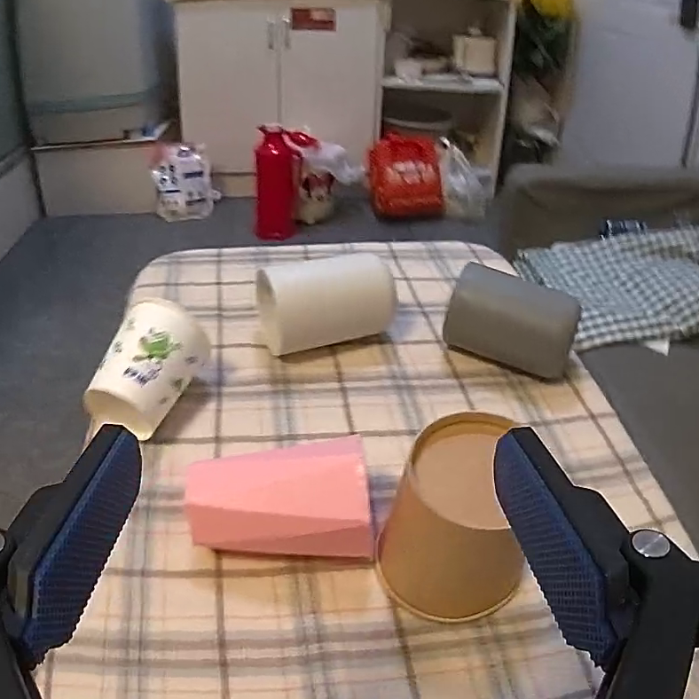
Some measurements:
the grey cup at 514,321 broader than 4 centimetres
yes
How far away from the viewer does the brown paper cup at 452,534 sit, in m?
0.218 metres
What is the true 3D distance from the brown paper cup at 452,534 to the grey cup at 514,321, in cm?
22.4 centimetres
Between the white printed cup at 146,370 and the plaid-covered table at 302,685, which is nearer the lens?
the plaid-covered table
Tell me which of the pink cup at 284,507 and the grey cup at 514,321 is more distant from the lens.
the grey cup
